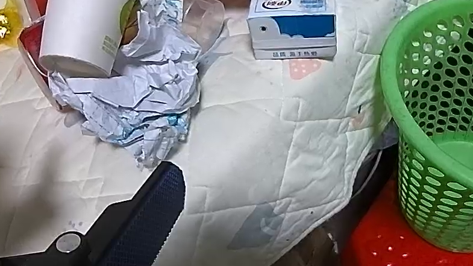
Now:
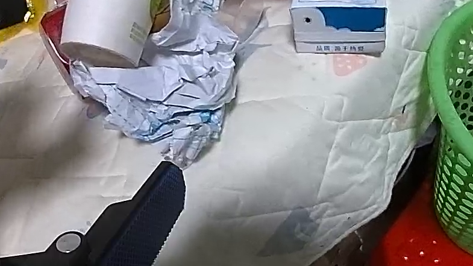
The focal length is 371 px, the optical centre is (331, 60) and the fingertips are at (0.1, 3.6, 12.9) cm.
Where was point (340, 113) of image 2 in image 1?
[296, 113]
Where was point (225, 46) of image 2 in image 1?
[189, 55]
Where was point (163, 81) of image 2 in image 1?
[134, 89]
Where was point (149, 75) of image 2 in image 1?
[120, 84]
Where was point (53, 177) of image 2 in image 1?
[35, 183]
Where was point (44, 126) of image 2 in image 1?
[25, 136]
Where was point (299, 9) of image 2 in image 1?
[255, 19]
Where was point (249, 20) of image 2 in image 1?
[212, 31]
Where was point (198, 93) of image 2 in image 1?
[165, 99]
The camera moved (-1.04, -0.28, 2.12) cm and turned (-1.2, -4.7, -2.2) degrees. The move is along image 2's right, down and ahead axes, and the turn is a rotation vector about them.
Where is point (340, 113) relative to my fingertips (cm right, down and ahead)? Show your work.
In image 1: (296, 113)
Lens distortion: small
Corrected for the turn = (296, 113) rotated by (1.2, 4.7, 2.2) degrees = (325, 104)
Parallax in x = 325 - 340 = -15 px
Pixels from centre = 325 - 331 = -6 px
Depth = (focal length * move right - pixels from centre * move ahead) / parallax = (371 * (-1.04) - (-6) * 2.12) / (-15) = (-385.84 - (-12.72)) / (-15) = -373.12 / (-15) = 24.9 cm
Right of the camera = (x - centre x) * depth / focal length = (340 - 331) * 24.9 / 371 = 0.6 cm
Down from the camera = (y - centre y) * depth / focal length = (113 - 60) * 24.9 / 371 = 3.6 cm
Offset = (right, down, depth) - fingertips = (0.6, 3.6, 24.9) - (0.1, 3.6, 12.9) = (0.5, 0.0, 12.0) cm
Between the fingers? no
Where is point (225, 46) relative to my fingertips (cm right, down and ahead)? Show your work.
In image 1: (189, 55)
Lens distortion: small
Corrected for the turn = (189, 55) rotated by (1.2, 4.7, 2.2) degrees = (223, 43)
Parallax in y = 43 - 46 = -3 px, too small to triangulate
Depth ~ 23.2 cm
Right of the camera ~ -6.8 cm
Down from the camera ~ -0.9 cm
Offset = (right, down, depth) - fingertips = (-6.8, -0.9, 23.2) - (0.1, 3.6, 12.9) = (-6.9, -4.5, 10.3) cm
Between the fingers? no
